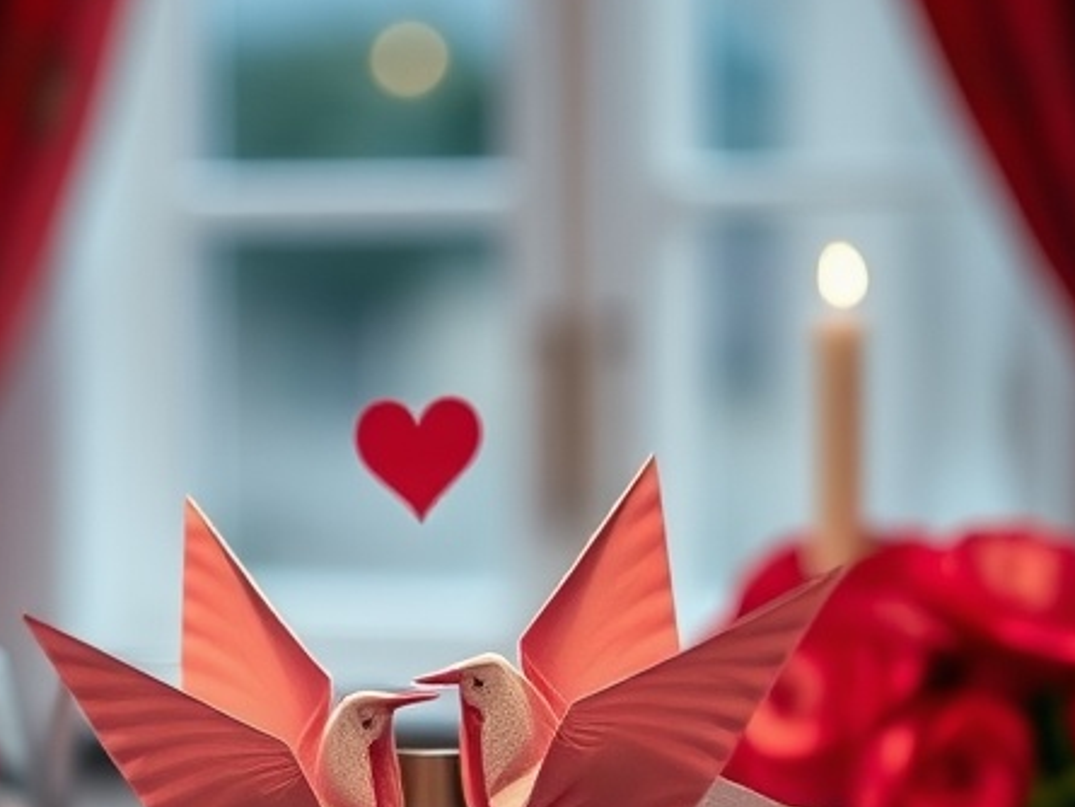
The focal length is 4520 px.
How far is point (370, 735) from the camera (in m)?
1.425
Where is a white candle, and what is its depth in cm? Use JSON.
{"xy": [839, 404], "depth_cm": 199.0}
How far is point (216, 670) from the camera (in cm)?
147.2
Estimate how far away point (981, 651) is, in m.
1.884
